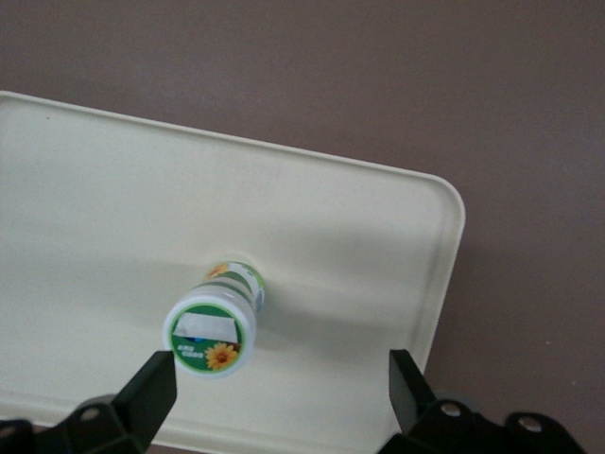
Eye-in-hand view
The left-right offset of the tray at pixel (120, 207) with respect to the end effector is 13.7 cm left.
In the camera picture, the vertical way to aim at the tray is up.
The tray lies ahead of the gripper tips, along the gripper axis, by 13.7 cm.
